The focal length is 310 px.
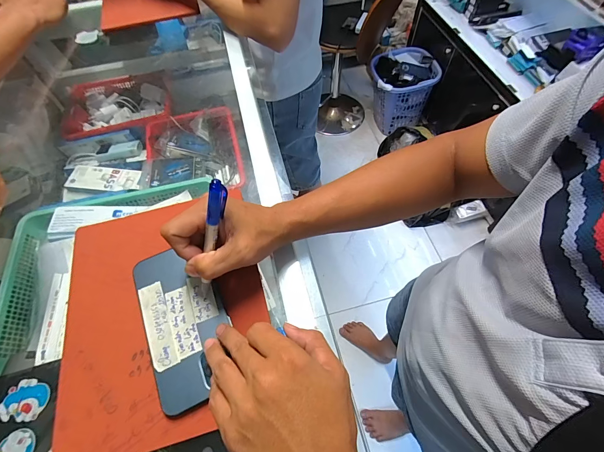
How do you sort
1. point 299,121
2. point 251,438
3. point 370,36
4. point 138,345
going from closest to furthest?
1. point 251,438
2. point 138,345
3. point 299,121
4. point 370,36

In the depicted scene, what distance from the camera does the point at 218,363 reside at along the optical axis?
246 millimetres

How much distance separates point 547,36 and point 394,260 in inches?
39.05

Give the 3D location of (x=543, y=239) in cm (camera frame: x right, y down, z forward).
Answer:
(17.7, 1.0, 22.6)

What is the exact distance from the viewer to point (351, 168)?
177.7 centimetres

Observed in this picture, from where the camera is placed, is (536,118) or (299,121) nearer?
(536,118)

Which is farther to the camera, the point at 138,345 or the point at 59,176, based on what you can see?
the point at 59,176

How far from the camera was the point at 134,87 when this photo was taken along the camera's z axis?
0.831 m

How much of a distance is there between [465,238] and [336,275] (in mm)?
615

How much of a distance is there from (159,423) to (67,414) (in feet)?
0.279

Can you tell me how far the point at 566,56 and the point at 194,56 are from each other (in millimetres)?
1189

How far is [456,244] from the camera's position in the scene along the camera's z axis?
1.416 m

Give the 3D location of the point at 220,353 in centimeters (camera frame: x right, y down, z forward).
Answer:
(-6.9, 10.8, 26.0)

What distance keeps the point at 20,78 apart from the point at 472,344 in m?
0.993

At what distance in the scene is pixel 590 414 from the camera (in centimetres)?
18.0

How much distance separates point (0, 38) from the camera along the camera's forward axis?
48.7cm

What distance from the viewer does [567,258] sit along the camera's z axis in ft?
0.675

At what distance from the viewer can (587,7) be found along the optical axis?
895 mm

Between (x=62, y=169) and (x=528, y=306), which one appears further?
(x=62, y=169)

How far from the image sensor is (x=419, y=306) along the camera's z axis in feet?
1.409

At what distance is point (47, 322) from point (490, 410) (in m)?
0.576

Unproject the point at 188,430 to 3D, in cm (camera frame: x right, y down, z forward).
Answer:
(-9.8, 17.6, 26.5)

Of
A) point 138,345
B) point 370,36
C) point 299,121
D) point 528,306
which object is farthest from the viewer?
point 370,36
